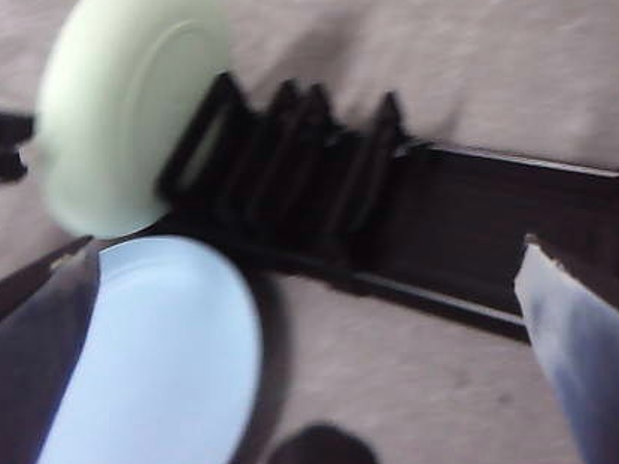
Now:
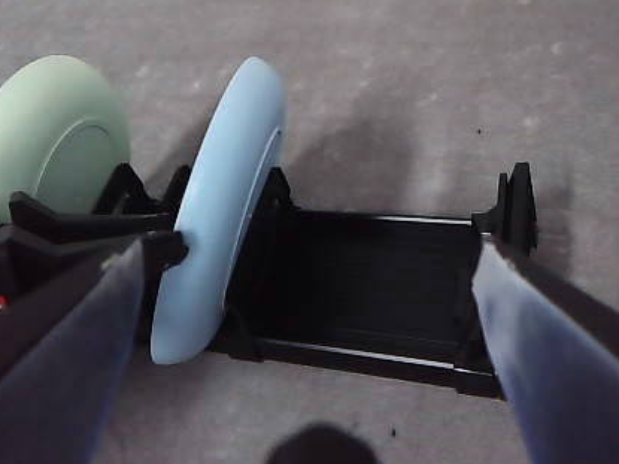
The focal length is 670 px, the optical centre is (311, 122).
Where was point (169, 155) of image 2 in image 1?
[273, 67]
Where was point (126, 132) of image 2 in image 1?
[227, 38]
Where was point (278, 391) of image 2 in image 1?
[375, 333]
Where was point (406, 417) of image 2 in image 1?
[522, 383]
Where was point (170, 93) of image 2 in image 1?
out of view
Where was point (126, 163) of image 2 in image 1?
[225, 72]
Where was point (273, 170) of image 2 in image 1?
[387, 92]
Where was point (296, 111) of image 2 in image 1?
[414, 27]
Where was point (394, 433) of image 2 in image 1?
[505, 399]
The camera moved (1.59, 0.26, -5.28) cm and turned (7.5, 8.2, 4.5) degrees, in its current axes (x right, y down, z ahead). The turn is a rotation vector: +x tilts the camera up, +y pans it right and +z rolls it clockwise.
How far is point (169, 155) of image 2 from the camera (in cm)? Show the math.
Same point in image 1: (273, 67)
Lens distortion: small
With the camera's turn undone = (273, 67) rotated by (-7.5, -8.2, -4.5) degrees = (175, 162)
Shift in y = 162 - 155 = 7 px, too small to triangulate
Estimated depth: about 64.1 cm
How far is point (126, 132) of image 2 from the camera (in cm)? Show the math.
Same point in image 1: (227, 38)
Lens distortion: small
With the camera's turn undone = (227, 38) rotated by (-7.5, -8.2, -4.5) degrees = (125, 136)
Shift in y = 136 - 132 = 4 px, too small to triangulate
Estimated depth: about 53.6 cm
